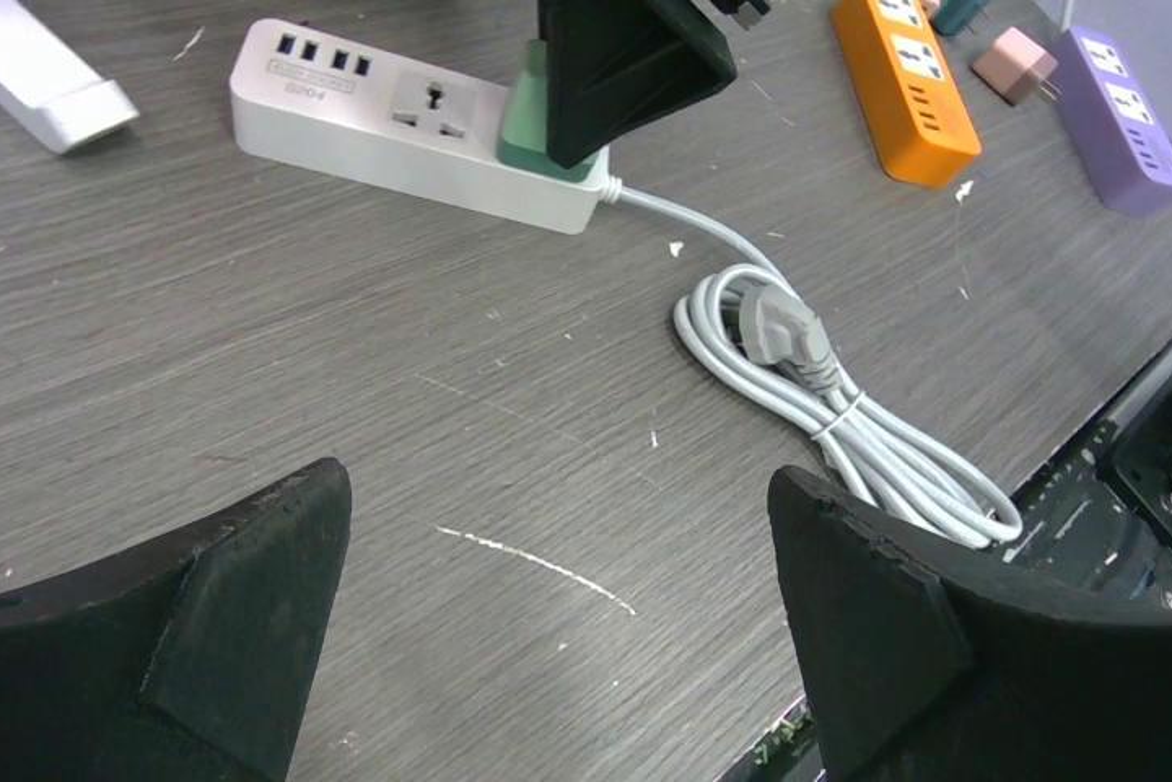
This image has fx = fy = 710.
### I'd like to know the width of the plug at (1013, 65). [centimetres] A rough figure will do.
5 cm.

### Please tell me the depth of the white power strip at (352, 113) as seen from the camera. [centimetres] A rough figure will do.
28 cm.

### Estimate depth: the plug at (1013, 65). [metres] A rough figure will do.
0.50 m.

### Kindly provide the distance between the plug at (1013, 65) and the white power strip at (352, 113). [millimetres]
474 mm.

